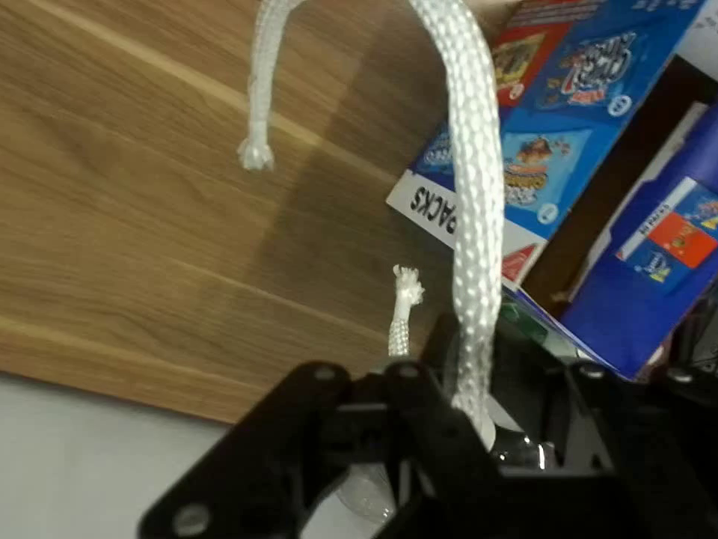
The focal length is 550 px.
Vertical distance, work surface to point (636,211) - 16.3 centimetres
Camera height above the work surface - 51.2 centimetres
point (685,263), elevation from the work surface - 20.6 centimetres
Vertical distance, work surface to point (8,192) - 0.0 centimetres
